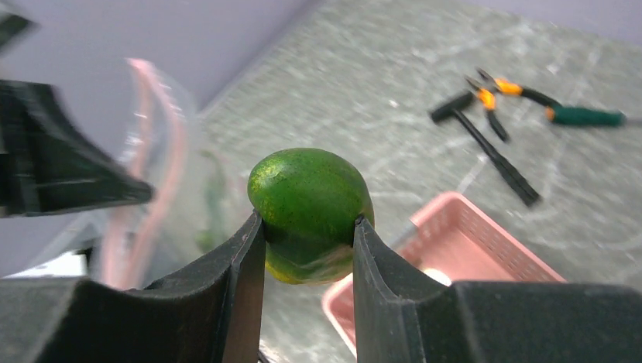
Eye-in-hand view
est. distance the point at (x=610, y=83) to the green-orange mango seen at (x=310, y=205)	582 mm.
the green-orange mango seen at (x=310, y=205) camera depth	127 mm.
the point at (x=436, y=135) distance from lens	533 mm.
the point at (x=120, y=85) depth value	625 mm.
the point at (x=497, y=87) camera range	529 mm.
